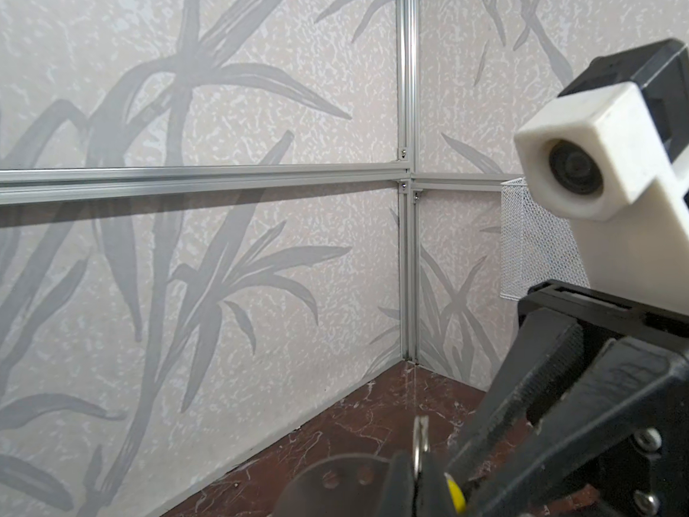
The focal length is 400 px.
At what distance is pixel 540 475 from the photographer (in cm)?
10.2

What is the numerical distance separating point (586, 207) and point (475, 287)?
708mm

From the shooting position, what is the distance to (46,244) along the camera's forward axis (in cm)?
48.2

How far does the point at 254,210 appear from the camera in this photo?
25.03 inches

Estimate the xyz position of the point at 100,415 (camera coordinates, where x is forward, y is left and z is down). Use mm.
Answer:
(536, 278, 171)

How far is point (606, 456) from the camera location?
0.117 m

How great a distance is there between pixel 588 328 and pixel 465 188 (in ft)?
2.105

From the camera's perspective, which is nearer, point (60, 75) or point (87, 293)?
point (60, 75)

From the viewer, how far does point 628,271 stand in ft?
0.417

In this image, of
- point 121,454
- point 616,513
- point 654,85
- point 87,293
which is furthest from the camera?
point 121,454

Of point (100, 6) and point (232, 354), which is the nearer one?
point (100, 6)

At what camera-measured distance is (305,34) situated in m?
0.650

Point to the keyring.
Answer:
(421, 445)

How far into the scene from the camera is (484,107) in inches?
27.77

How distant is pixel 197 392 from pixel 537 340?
565mm

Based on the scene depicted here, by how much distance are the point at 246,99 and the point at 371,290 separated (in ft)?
1.350

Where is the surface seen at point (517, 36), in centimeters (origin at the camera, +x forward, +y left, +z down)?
(63.8, -30.1, -36.2)

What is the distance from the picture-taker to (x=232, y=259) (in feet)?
2.046
